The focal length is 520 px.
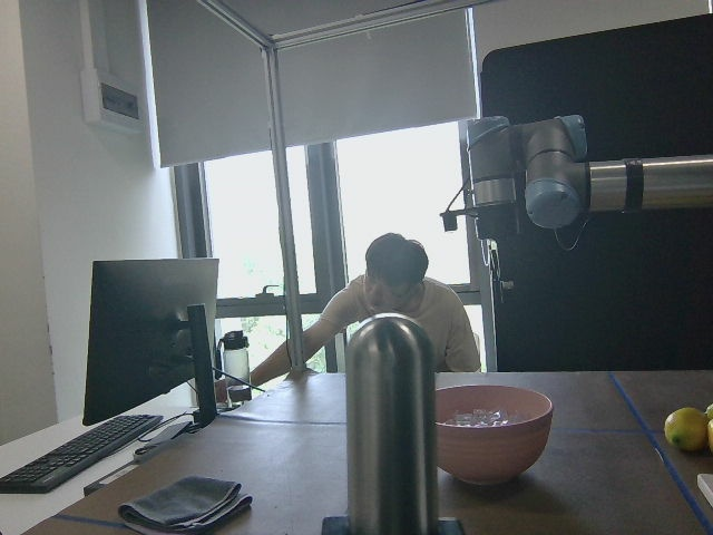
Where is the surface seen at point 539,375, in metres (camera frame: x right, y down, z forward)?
(0.434, 0.248, 1.230)

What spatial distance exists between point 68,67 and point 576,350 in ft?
8.474

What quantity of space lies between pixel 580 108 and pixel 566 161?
1.580 metres

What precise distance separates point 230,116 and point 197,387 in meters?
1.989

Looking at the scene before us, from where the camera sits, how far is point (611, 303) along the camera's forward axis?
2.115 metres

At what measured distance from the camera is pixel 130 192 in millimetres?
2739

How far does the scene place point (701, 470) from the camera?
2.210 feet

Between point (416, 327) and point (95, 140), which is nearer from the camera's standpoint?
point (416, 327)

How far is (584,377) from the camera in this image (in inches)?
46.25

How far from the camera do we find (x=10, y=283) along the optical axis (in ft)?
7.265

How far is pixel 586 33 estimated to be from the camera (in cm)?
215.8

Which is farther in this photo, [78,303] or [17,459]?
[78,303]

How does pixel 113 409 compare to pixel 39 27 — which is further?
pixel 39 27

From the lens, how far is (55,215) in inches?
88.65

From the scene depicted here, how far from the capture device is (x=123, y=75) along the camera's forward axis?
106.33 inches

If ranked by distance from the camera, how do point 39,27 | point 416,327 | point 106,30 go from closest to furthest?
point 416,327, point 39,27, point 106,30

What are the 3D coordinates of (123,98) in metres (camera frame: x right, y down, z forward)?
(-1.193, -0.878, 2.642)

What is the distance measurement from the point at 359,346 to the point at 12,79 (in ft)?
8.583

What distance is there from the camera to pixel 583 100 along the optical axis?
7.098ft

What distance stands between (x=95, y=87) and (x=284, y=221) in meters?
1.625

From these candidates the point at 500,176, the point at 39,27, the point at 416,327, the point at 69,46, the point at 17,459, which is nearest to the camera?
the point at 416,327

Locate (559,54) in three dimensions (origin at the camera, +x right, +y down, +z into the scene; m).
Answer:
(0.857, -0.915, 2.186)

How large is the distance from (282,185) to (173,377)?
0.576 metres
